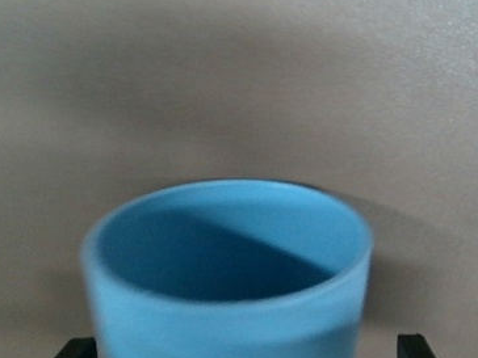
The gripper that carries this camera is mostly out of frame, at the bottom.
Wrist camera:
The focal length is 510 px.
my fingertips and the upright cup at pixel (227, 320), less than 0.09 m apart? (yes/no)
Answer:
yes
